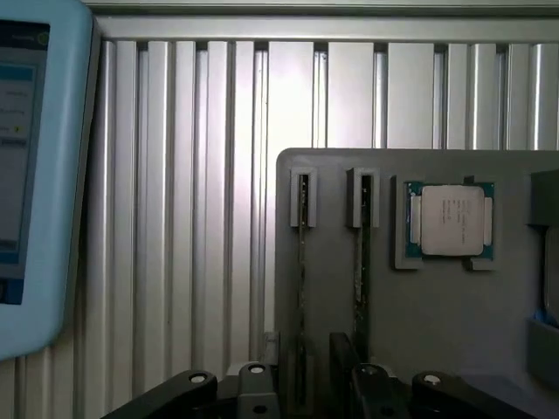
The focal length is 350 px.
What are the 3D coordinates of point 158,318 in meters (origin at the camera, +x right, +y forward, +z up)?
(-0.081, 0.231, -0.071)

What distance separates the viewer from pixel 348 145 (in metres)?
0.226

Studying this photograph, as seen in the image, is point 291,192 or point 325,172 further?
point 325,172

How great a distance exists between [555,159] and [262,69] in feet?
0.650

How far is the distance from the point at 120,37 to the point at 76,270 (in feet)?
0.517

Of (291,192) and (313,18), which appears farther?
(313,18)

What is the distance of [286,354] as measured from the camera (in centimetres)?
21.7

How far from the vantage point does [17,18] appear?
19.9 cm

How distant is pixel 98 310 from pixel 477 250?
0.247m

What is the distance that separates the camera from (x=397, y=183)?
208 mm

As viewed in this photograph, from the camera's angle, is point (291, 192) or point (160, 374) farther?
point (160, 374)

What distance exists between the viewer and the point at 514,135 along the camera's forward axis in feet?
0.735

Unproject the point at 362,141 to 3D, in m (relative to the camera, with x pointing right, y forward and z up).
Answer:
(0.055, 0.226, 0.047)

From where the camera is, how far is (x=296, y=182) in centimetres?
19.7

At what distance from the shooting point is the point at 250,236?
0.754 feet

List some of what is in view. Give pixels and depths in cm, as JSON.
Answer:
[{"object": "processor chip", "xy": [450, 221], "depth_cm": 20.4}, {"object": "bare slatted worktop", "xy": [175, 219], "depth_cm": 23.1}, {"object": "blue-framed tablet", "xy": [35, 175], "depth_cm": 19.9}, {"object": "ram", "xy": [303, 253], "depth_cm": 21.3}]

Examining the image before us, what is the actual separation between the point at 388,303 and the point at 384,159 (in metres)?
0.092

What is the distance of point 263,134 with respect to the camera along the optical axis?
23.1cm
